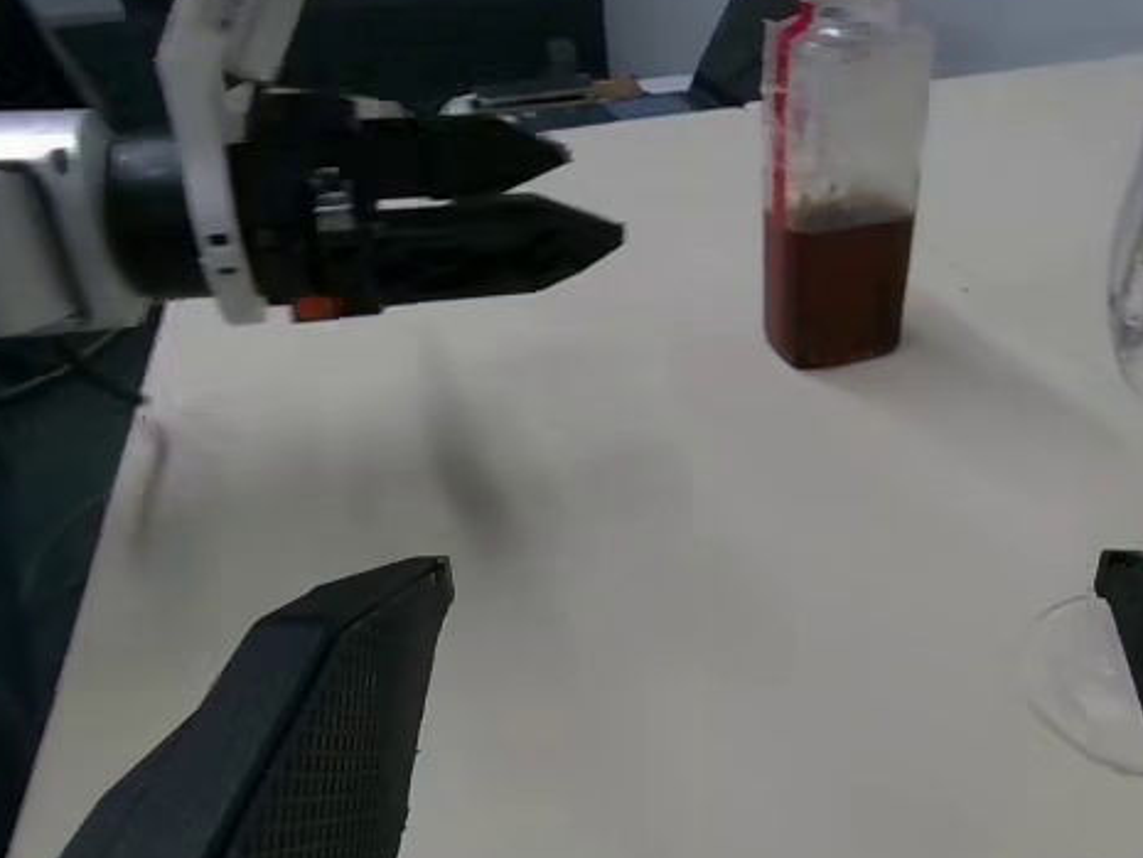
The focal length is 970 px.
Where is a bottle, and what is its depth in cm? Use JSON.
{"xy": [849, 70], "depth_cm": 31.9}
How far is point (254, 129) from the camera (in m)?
0.26
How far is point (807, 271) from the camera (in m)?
0.37
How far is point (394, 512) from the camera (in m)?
0.33
